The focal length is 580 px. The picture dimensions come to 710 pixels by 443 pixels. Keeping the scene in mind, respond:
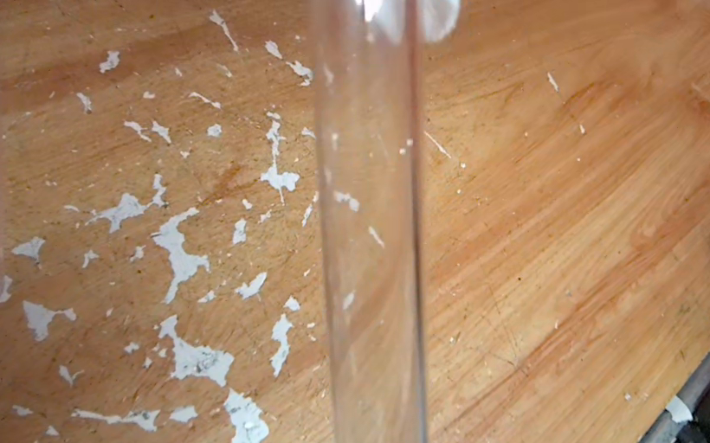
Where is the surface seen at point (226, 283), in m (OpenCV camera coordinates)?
(-0.052, 0.023, 0.245)

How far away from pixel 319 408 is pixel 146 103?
0.140 metres

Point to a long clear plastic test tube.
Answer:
[369, 204]

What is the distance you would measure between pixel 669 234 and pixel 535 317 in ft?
0.422

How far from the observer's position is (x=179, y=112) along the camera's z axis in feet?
0.839

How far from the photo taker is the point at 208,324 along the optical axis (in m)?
0.239

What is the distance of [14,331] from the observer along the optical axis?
21.3 cm

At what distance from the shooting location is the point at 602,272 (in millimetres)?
330

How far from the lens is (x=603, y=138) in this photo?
0.362 meters

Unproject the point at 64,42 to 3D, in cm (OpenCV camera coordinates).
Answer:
(-11.9, -7.0, 24.4)

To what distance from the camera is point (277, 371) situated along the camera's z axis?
0.244 meters

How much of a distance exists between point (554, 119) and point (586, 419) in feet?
0.528

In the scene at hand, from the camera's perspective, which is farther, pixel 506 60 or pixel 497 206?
pixel 506 60

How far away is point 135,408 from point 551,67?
292mm

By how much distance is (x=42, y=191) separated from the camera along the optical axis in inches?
8.94

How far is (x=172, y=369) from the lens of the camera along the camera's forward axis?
0.229m

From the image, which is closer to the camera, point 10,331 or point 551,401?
point 10,331

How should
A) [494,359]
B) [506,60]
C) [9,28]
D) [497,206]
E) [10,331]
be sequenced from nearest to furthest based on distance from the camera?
[10,331] < [9,28] < [494,359] < [497,206] < [506,60]
